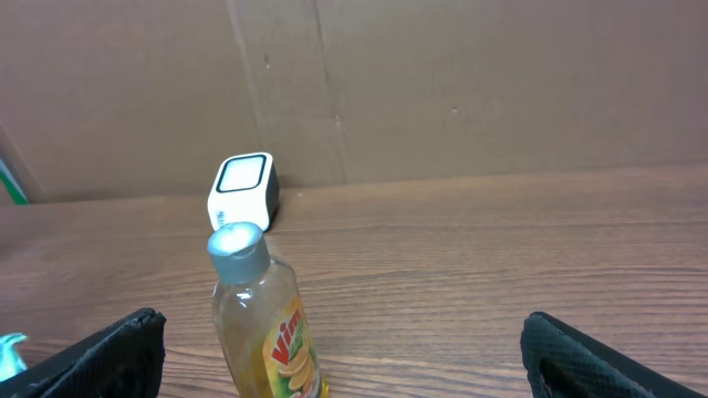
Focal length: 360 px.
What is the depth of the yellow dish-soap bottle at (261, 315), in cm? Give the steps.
Real size ≈ 5.3 cm
Endpoints: (216, 329), (301, 304)
Size in the image = sqrt((301 - 216)^2 + (329 - 304)^2) = 89 px
Distance from the camera = focal length * real size / size in the image = 360 * 5.3 / 89 = 21.4 cm
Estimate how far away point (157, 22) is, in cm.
59.7
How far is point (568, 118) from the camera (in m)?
0.54
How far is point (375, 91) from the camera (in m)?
0.58
